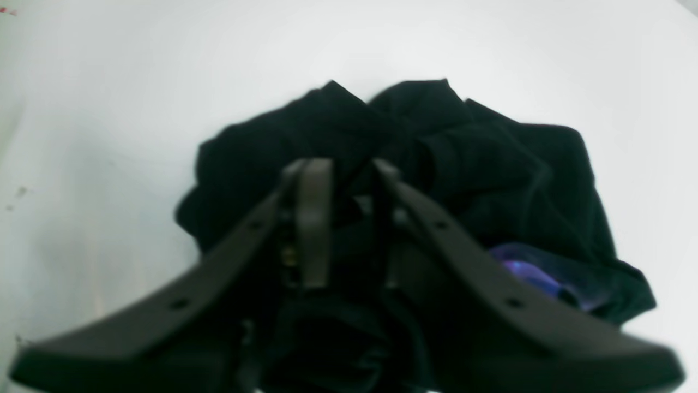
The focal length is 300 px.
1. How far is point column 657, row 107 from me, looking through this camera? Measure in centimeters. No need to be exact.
28 cm
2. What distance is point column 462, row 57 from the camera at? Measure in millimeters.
299 mm
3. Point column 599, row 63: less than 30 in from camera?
Yes
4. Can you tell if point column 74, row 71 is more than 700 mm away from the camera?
No
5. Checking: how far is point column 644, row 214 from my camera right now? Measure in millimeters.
247 mm
